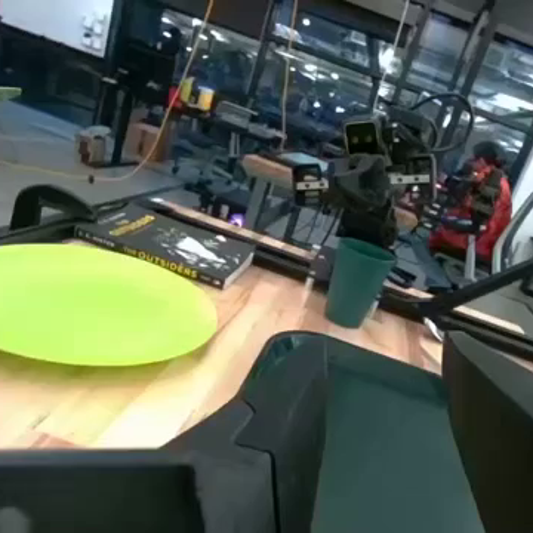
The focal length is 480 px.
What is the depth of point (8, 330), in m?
0.398
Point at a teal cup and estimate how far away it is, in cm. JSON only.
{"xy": [361, 259], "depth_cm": 62.6}
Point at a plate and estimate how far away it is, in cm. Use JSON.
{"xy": [65, 304], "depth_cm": 47.2}
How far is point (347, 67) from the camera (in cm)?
424.2
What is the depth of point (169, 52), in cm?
398.4
